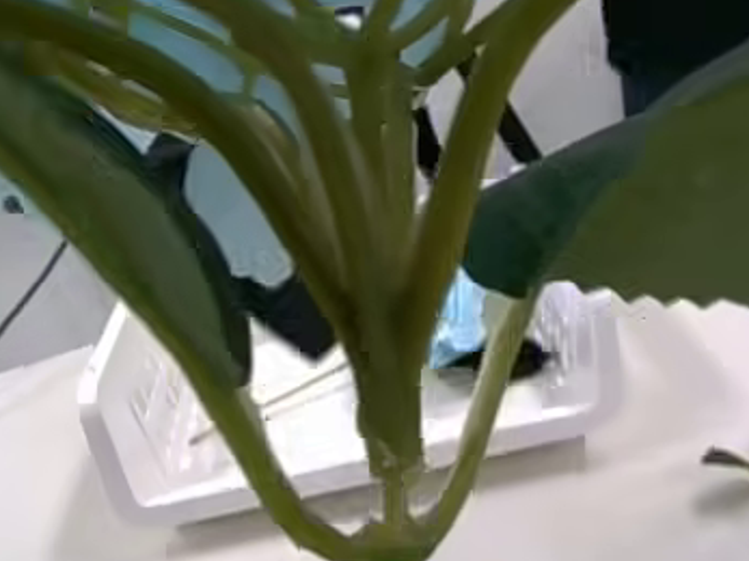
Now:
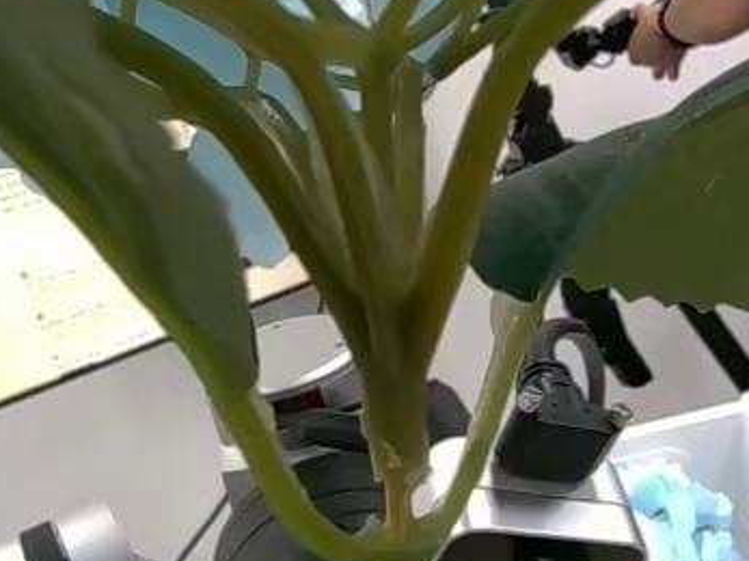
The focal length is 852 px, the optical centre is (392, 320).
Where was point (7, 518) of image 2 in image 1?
out of view
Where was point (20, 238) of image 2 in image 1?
out of view
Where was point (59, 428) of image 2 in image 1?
out of view
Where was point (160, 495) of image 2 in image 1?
out of view
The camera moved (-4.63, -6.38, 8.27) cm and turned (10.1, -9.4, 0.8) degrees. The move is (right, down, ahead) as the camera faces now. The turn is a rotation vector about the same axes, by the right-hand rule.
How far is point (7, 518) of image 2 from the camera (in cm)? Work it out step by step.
In image 1: out of view, so can't triangulate
Estimated depth ≈ 189.4 cm
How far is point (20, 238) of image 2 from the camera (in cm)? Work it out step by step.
In image 1: out of view, so can't triangulate
Estimated depth ≈ 154.6 cm
